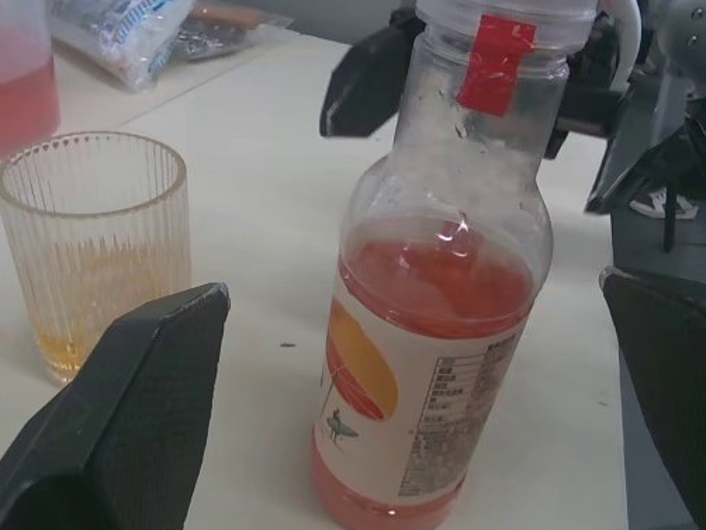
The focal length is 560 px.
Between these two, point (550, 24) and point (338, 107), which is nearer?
point (550, 24)

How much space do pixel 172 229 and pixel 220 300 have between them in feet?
0.438

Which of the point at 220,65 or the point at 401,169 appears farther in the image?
the point at 220,65

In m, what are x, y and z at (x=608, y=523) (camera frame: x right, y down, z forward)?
(0.103, 0.104, 0.224)

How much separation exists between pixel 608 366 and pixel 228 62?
484 mm

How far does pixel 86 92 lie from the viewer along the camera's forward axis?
19.07 inches

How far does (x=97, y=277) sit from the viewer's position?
0.210 meters

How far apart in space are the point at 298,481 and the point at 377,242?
11.8 cm

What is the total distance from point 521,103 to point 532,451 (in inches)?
6.77

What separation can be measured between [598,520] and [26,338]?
0.264 m

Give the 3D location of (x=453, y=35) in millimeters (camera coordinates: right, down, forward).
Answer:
(23, -53, 125)

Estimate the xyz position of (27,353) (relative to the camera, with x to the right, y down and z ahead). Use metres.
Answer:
(-0.148, 0.040, 0.256)

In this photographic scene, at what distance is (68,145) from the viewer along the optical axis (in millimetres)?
235

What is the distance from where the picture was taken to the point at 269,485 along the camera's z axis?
219 millimetres

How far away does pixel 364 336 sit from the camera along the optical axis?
0.524 ft

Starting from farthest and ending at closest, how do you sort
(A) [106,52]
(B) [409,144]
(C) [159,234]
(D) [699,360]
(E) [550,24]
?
(A) [106,52] → (C) [159,234] → (B) [409,144] → (E) [550,24] → (D) [699,360]

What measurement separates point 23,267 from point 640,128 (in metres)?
0.219

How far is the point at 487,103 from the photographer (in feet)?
0.431

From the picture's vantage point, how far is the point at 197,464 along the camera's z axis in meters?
0.082

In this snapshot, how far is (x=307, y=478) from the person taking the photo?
224mm

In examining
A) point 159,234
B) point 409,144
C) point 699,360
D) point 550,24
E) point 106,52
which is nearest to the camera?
point 699,360

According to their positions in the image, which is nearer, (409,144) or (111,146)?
(409,144)

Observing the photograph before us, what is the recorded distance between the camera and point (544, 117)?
0.453ft
